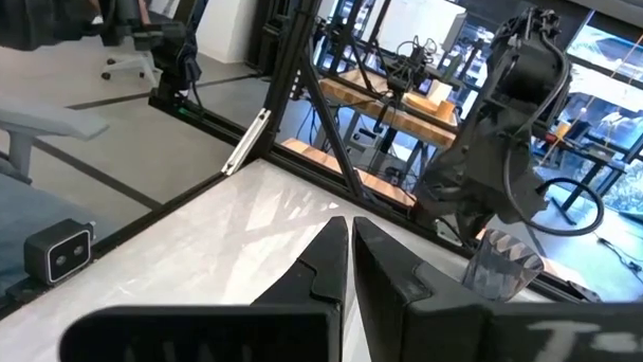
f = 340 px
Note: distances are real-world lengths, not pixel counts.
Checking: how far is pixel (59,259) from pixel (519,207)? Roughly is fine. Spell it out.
Four hundred eighty-five millimetres

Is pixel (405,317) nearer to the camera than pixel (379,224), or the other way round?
Pixel (405,317)

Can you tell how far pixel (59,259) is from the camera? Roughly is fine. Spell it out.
Three hundred twenty-three millimetres

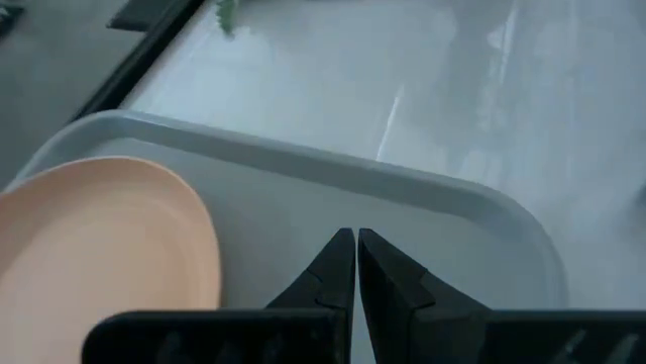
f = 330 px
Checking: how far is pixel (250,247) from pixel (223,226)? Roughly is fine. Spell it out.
Thirty-three millimetres

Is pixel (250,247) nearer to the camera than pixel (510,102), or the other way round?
Pixel (250,247)

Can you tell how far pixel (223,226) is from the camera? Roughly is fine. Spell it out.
Two hundred eighty-nine millimetres

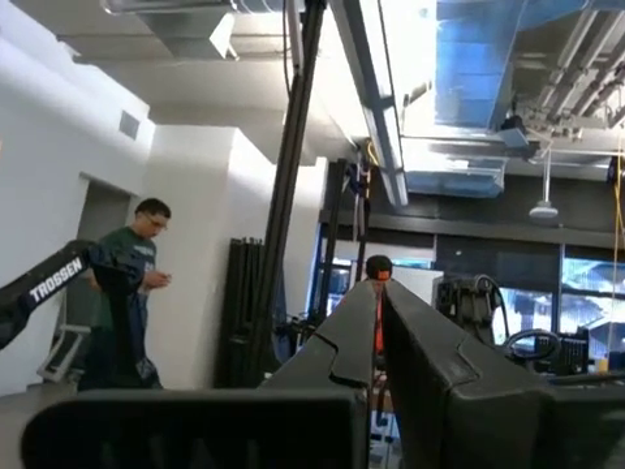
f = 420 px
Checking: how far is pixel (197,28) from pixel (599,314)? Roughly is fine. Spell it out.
Four thousand seven hundred sixty-seven millimetres

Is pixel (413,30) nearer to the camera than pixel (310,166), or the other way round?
Pixel (413,30)

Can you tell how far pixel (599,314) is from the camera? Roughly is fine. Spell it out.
Four thousand three hundred seventy millimetres

